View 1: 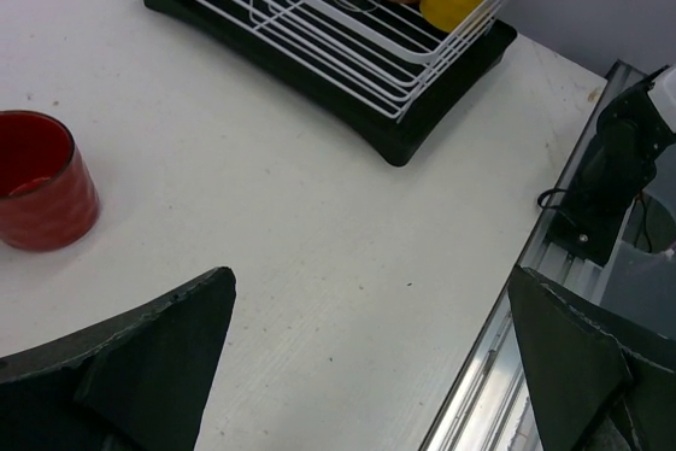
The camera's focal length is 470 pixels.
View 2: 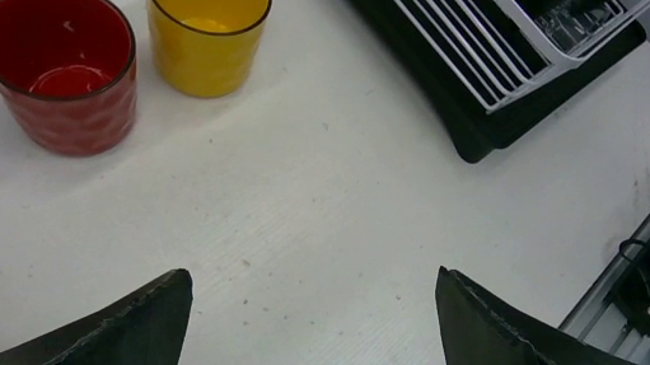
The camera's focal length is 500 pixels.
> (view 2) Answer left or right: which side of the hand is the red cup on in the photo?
left
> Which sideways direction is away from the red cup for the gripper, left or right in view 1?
right
